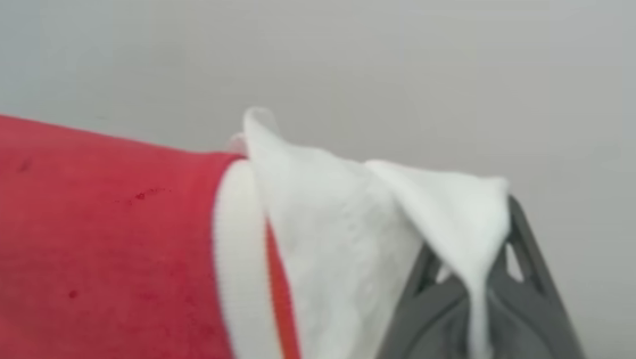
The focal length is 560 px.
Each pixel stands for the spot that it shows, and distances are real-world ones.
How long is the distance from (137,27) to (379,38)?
0.748ft

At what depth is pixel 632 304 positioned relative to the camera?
54.1 centimetres

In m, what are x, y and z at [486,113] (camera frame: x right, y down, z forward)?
(0.151, -0.061, 0.492)

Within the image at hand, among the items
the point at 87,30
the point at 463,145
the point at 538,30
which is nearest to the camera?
the point at 538,30

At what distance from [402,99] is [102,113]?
30.9 centimetres

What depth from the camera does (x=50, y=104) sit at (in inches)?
25.55

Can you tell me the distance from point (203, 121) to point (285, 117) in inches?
3.38

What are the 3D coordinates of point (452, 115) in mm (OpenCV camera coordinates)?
(122, -60, 504)

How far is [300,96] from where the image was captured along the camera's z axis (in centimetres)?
54.7

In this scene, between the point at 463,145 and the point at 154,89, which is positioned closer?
the point at 463,145

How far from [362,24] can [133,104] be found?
0.836ft

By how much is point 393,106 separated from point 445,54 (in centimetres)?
7.1

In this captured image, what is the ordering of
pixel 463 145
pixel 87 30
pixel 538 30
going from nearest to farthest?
pixel 538 30
pixel 463 145
pixel 87 30

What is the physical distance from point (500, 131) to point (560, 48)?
9.4cm

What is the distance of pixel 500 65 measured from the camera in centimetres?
46.7

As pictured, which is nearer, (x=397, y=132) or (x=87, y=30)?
(x=397, y=132)

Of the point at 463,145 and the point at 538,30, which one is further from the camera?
the point at 463,145

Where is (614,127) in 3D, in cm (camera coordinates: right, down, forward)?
(26.2, -4.8, 45.5)

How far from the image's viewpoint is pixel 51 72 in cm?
63.0

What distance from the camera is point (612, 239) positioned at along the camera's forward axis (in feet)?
1.672

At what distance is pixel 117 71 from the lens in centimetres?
60.2

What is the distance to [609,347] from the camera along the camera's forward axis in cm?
57.6

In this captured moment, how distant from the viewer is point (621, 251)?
1.682ft
